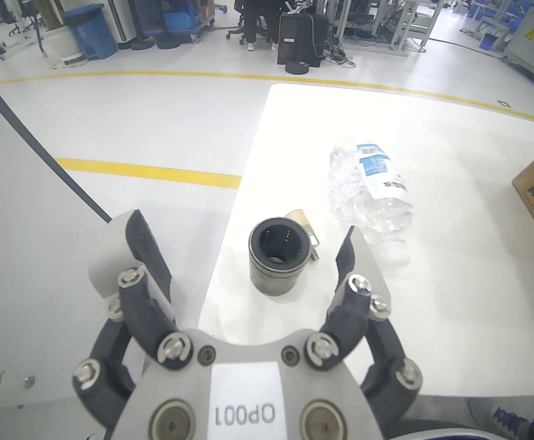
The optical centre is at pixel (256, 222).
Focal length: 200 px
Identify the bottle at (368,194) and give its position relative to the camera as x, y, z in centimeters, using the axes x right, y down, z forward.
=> 12.9, -2.5, 22.2
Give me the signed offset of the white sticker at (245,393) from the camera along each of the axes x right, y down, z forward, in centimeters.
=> -0.2, 4.5, 4.9
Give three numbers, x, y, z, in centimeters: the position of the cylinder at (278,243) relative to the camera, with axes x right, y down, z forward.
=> 2.3, 2.5, 18.7
